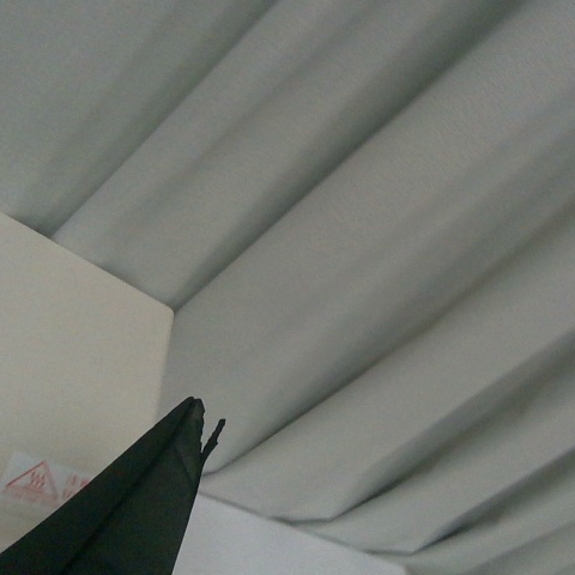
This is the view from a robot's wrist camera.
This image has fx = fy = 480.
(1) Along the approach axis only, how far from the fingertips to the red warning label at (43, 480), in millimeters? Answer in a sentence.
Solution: The forward offset of the red warning label at (43, 480) from the gripper's fingertips along the approach axis is 66 millimeters.
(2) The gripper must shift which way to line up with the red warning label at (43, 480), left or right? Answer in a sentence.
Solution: With the gripper as reference, the red warning label at (43, 480) sits to the left.
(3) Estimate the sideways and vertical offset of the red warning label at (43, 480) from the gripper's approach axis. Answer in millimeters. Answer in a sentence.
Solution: In the gripper frame, pointing the fingers straight at the red warning label at (43, 480) calls for a shift of 141 millimeters to the left and 111 millimeters down.
